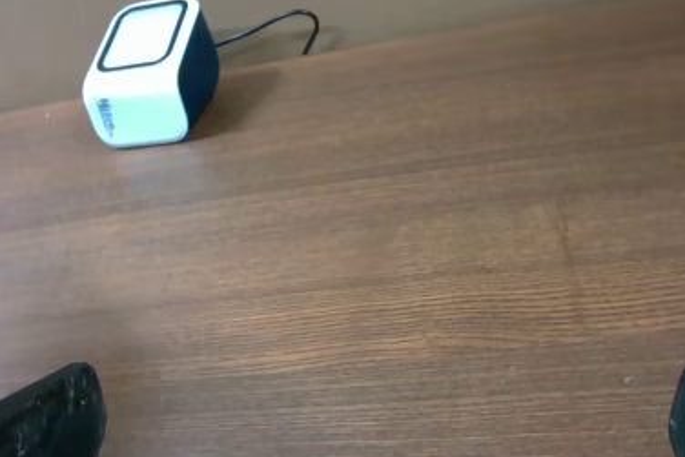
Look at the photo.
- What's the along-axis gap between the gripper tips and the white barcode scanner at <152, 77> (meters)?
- 0.393 m
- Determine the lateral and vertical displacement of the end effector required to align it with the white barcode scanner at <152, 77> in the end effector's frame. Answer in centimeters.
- left 19.3 cm / down 5.3 cm
